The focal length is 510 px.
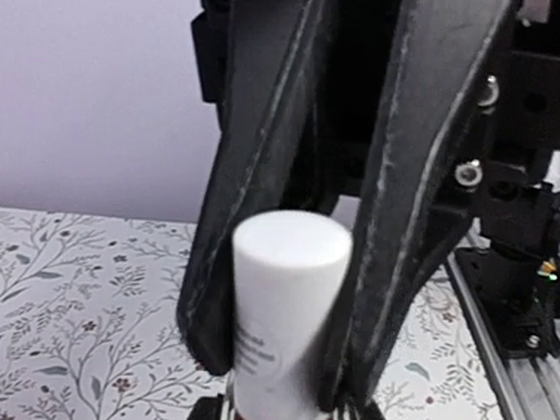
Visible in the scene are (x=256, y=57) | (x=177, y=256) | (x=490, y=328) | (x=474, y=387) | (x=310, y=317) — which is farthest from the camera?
(x=177, y=256)

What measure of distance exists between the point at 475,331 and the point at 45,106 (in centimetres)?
63.6

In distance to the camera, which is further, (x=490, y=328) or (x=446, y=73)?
(x=490, y=328)

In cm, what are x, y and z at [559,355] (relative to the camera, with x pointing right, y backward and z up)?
(26.9, -43.1, -14.6)

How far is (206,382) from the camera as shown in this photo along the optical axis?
1.377 feet

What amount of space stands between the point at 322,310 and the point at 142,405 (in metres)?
0.378

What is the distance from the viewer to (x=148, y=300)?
519mm

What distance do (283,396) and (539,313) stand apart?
49.5 centimetres

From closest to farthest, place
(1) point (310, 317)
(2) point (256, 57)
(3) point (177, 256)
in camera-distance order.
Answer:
1. (1) point (310, 317)
2. (2) point (256, 57)
3. (3) point (177, 256)

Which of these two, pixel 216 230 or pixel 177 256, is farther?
pixel 177 256

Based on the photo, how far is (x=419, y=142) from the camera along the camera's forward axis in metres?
0.073

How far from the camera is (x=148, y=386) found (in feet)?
1.342

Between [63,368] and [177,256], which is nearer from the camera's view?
[63,368]

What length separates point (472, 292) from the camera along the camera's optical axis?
53.4 cm

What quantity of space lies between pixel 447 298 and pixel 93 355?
370mm

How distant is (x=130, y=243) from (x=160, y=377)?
240 mm

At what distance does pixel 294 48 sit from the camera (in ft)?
0.286

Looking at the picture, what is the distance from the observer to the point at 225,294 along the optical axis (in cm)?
7.3

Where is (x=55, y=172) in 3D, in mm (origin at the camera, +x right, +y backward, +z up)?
(-341, -721, 53)

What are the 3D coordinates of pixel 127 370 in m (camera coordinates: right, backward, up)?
(-0.135, -0.425, -0.144)

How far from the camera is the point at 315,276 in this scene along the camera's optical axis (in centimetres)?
6.1

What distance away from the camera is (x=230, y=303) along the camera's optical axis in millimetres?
73

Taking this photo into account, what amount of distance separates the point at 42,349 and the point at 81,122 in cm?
36.2
